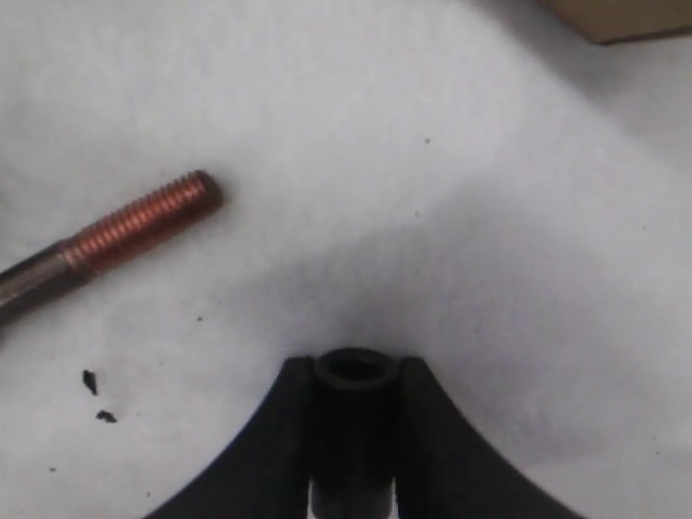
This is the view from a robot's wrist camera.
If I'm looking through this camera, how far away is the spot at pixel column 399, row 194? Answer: around 4.5 inches
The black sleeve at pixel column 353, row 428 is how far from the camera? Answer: around 4.0 inches
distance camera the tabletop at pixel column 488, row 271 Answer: around 4.8 inches
